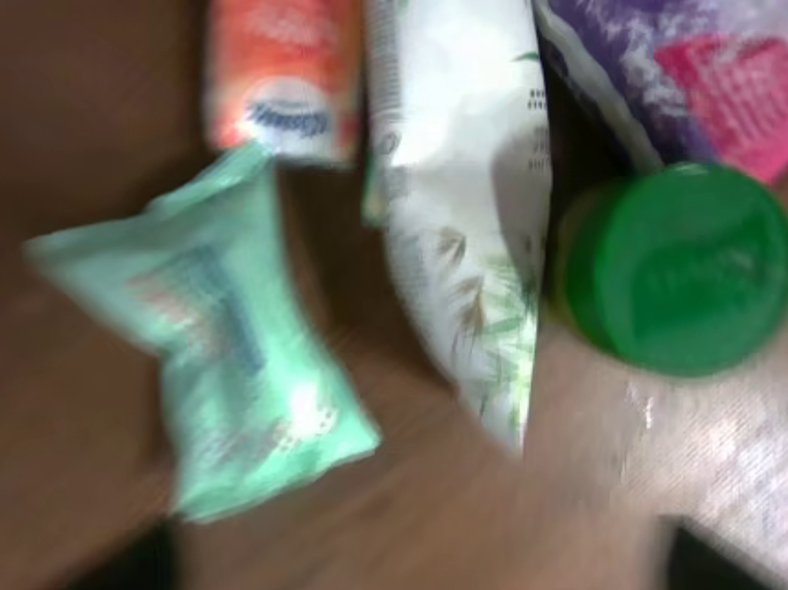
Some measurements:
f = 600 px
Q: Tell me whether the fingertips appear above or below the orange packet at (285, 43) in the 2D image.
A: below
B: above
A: A: below
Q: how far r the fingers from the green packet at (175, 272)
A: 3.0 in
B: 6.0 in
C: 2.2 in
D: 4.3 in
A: B: 6.0 in
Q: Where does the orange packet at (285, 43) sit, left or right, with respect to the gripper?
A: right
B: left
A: B: left
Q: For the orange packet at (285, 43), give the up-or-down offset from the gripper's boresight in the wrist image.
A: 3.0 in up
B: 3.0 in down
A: A: 3.0 in up
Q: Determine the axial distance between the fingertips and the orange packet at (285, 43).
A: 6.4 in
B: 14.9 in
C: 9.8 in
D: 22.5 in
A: A: 6.4 in
